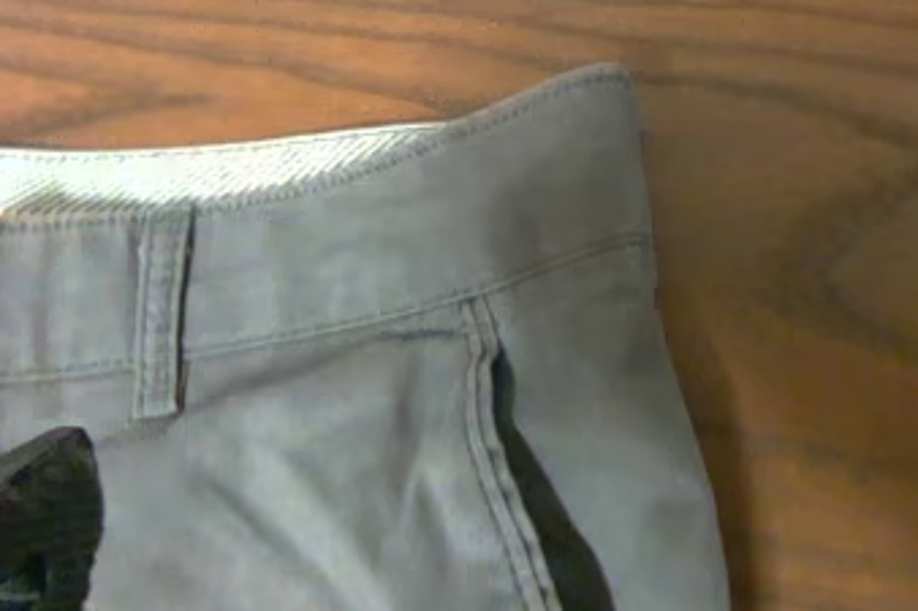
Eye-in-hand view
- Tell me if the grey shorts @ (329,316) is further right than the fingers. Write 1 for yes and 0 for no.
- 0
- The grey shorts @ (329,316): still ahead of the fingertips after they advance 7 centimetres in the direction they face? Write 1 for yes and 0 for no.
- 1
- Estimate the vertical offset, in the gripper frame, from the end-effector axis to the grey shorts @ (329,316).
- down: 3.9 centimetres
